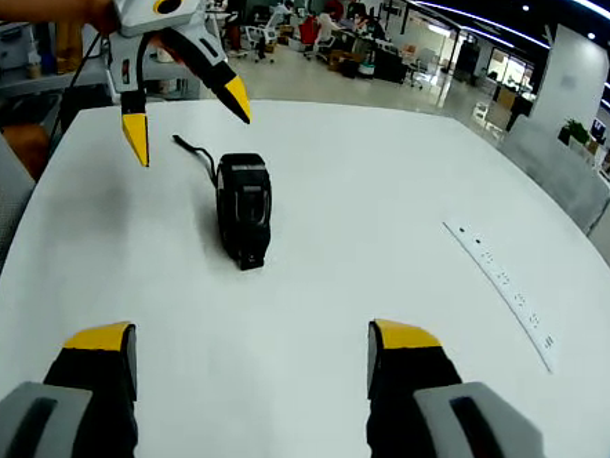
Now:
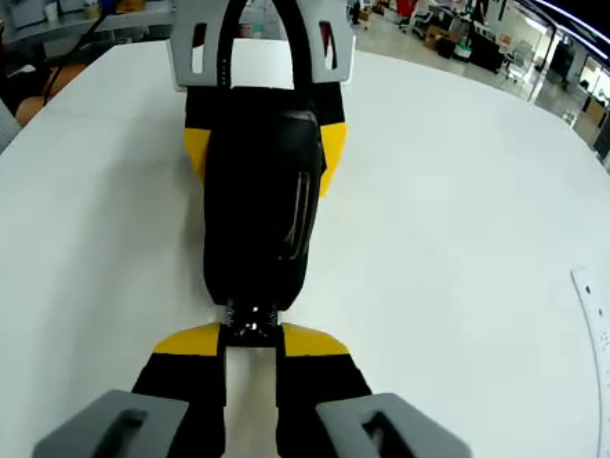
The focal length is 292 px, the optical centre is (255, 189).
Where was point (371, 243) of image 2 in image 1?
[297, 221]
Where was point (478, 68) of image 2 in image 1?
[382, 82]
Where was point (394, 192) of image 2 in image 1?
[305, 194]
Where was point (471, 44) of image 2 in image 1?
[374, 61]
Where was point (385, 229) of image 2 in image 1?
[304, 214]
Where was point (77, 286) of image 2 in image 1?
[145, 269]
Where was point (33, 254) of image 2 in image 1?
[103, 260]
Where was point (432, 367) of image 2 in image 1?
[346, 273]
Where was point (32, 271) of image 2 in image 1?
[107, 270]
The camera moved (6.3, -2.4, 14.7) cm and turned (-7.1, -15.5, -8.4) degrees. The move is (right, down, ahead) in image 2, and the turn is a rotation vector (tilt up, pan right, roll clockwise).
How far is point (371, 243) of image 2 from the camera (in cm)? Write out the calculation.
Same point in image 1: (297, 221)
Lens distortion: too large to triangulate
Estimated depth ≈ 17.2 cm
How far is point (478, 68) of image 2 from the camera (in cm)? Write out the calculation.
Same point in image 1: (382, 82)
Lens distortion: too large to triangulate
Estimated depth ≈ 316.6 cm
